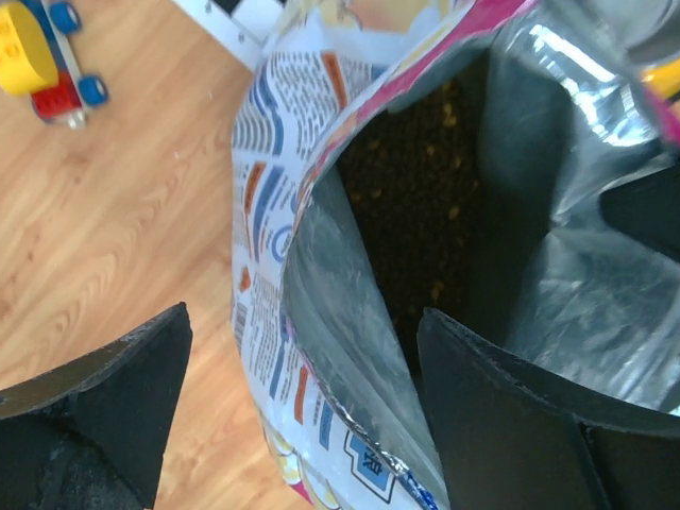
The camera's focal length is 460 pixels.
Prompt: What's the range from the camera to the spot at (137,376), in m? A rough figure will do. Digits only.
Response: 0.10

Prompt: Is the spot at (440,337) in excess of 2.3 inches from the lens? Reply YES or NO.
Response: YES.

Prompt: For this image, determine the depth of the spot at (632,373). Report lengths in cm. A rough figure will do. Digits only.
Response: 17

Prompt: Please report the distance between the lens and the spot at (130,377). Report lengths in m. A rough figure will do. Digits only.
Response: 0.09

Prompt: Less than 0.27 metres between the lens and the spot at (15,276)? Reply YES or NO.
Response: NO.

